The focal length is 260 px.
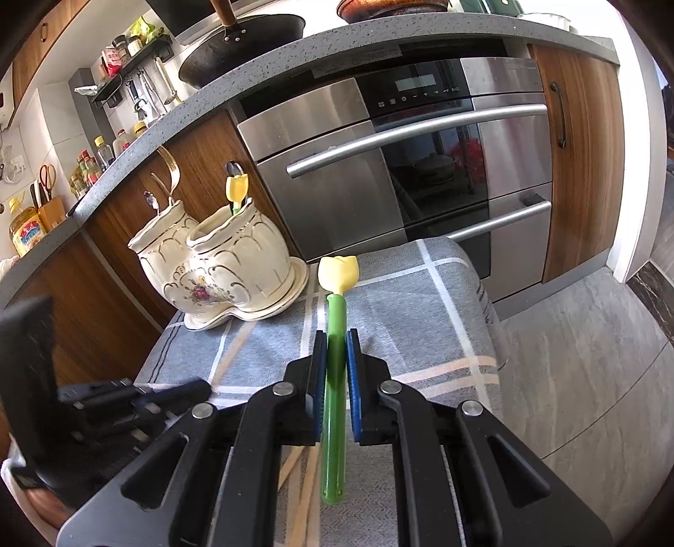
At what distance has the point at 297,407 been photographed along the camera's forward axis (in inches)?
2.95

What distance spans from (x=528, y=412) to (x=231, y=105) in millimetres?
933

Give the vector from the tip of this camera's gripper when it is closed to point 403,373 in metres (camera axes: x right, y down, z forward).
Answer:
(0.050, 0.034, 0.044)

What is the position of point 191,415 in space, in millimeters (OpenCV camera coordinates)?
(-44, 43, 62)

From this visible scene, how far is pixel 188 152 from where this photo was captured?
359 millimetres

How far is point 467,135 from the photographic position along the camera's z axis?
365 mm

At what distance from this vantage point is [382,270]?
0.892 feet

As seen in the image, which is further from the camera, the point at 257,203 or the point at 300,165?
the point at 257,203

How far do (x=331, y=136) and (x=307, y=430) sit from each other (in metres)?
0.40

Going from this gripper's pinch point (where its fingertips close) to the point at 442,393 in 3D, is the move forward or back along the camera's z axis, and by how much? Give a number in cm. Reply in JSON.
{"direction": "forward", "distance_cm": 2.0}

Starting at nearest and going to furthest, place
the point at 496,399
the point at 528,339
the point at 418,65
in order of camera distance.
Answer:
the point at 496,399, the point at 418,65, the point at 528,339

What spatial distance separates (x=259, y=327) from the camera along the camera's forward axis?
0.899 ft

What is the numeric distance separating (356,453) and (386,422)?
0.10 m

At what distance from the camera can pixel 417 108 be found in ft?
1.12

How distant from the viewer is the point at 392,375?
0.18 metres

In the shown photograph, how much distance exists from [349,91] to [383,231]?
26.1 centimetres

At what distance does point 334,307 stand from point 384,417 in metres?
0.07

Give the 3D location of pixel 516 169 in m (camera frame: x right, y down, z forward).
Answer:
(0.371, -0.216, 0.398)

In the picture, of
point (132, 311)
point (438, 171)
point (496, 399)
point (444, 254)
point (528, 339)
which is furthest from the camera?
point (528, 339)

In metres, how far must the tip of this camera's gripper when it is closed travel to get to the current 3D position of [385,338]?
0.09

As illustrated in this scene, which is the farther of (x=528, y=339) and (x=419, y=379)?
(x=528, y=339)

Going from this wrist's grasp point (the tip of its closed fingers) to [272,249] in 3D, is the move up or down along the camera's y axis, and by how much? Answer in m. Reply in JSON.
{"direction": "up", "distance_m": 0.062}

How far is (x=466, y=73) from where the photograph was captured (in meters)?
0.29

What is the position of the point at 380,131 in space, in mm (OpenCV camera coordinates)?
(75, -233, 367)

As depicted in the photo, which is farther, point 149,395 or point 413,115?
point 413,115

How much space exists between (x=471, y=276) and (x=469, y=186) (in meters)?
0.29

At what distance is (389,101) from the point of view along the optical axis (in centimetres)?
33.7
